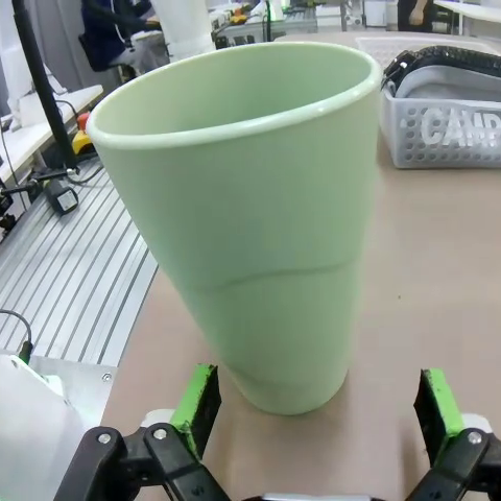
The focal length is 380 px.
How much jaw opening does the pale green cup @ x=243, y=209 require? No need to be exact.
Somewhere near 7 cm.

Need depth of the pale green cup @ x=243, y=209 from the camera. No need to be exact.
Roughly 8 cm from the viewpoint.

